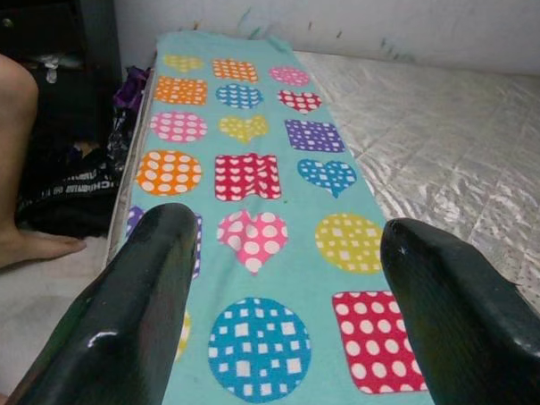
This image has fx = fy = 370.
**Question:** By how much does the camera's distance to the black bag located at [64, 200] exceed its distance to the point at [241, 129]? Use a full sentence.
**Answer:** The offset in depth of the black bag located at [64, 200] relative to the point at [241, 129] is 168mm.

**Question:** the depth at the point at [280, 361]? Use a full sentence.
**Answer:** From where the picture was taken, the point at [280, 361] is about 435mm away.

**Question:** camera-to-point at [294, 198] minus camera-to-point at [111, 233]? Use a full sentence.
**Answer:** The depth of the point at [294, 198] minus the depth of the point at [111, 233] comes out to 99mm.

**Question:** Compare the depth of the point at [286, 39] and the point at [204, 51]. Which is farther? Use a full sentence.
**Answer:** Between the point at [286, 39] and the point at [204, 51], the more distant from the lens is the point at [286, 39].

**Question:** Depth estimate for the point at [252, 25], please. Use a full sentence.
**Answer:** The scene depth at the point at [252, 25] is 1268mm.

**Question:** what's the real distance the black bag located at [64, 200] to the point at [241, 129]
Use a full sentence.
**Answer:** As the crow flies, the black bag located at [64, 200] to the point at [241, 129] is 555mm.

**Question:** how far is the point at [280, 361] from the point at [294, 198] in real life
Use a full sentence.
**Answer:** Between the point at [294, 198] and the point at [280, 361], the distance is 312mm.

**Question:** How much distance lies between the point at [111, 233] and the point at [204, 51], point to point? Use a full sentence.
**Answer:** The distance separating the point at [111, 233] and the point at [204, 51] is roughly 754mm.

